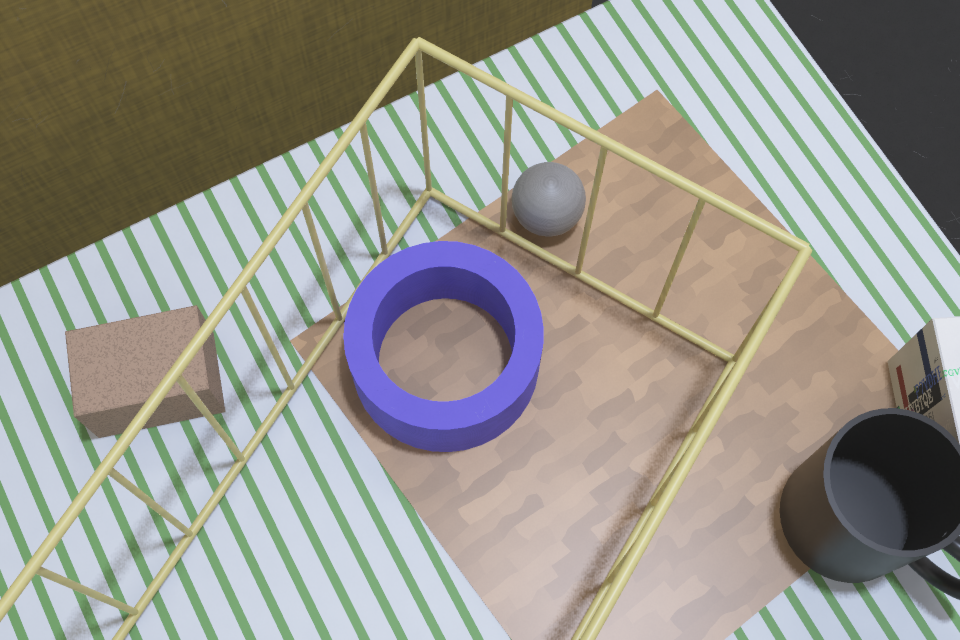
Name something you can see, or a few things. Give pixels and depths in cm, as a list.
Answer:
- box [135,369]: 62.7 cm

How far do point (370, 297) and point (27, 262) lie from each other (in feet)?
1.473

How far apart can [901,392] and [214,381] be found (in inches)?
14.84

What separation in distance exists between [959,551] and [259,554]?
1.160 feet

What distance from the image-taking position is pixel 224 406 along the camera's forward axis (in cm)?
66.6

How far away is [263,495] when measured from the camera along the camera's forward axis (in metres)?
0.651

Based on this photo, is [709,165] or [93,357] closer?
[93,357]

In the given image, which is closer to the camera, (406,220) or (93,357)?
(93,357)

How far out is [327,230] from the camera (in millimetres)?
706

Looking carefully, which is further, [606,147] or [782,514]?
[782,514]

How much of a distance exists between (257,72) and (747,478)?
482 mm

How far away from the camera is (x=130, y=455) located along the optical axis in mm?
658

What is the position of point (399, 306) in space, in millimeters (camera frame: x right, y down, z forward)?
(-45, -8, 673)

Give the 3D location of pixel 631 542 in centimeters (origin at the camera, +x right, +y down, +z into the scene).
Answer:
(8.1, 11.8, 63.6)

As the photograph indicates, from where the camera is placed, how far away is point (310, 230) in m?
0.563

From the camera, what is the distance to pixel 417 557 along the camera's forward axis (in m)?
0.640

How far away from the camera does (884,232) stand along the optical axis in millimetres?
707

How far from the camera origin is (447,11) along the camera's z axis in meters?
0.957
